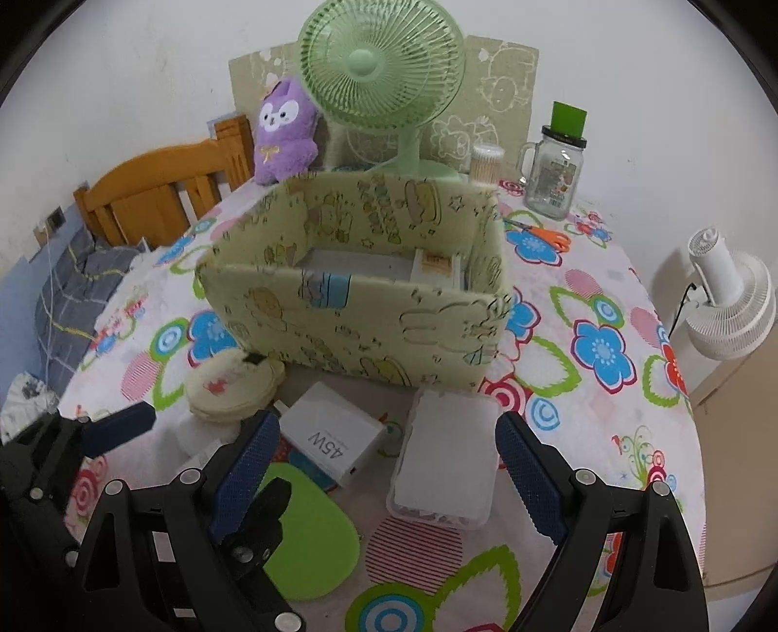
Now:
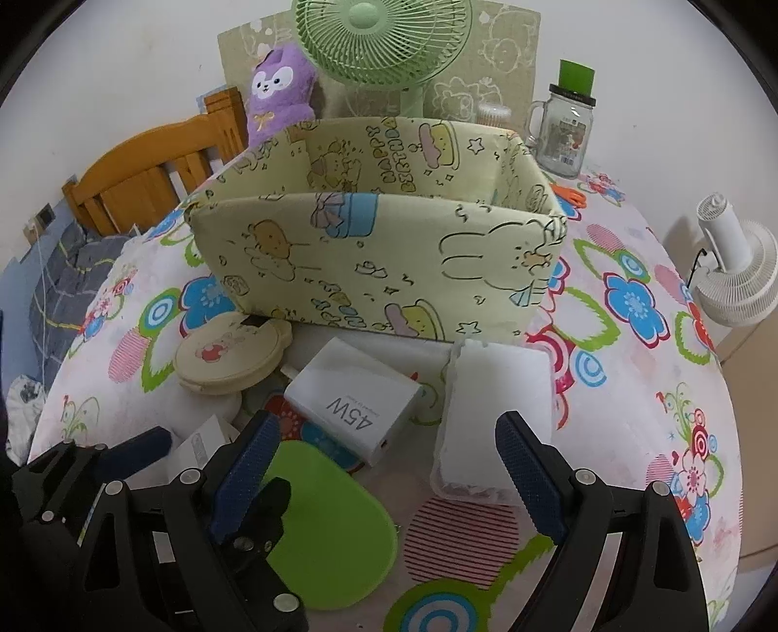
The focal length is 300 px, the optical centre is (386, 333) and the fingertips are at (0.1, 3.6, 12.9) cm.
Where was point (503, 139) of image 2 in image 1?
[481, 197]
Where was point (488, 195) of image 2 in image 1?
[467, 250]
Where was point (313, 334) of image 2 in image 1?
[302, 375]
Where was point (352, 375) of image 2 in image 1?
[331, 414]
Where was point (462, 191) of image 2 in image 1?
[443, 244]
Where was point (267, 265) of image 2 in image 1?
[264, 319]
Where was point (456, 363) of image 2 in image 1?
[415, 410]
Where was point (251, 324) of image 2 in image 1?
[250, 362]
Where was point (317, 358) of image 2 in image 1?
[304, 398]
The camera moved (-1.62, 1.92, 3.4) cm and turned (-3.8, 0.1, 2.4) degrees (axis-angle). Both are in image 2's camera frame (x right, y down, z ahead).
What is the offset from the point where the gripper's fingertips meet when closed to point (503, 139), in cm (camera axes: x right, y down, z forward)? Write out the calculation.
Same point in image 1: (481, 197)
Lens distortion: too large to triangulate
Depth ≈ 19.4 cm
Right of the camera ≈ 9.5 cm
Down from the camera ≈ -15.8 cm
Offset = (right, down, depth) − fingertips = (9.5, -15.8, 19.4) − (0.1, 3.6, 12.9) = (9.4, -19.4, 6.5) cm
Between the fingers? no
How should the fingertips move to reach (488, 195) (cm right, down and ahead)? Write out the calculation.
Same point in image 1: (467, 250)
Lens distortion: too large to triangulate
Depth ≈ 23.4 cm
Right of the camera ≈ 9.0 cm
Down from the camera ≈ -12.1 cm
Offset = (right, down, depth) − fingertips = (9.0, -12.1, 23.4) − (0.1, 3.6, 12.9) = (8.9, -15.7, 10.5) cm
Between the fingers? no
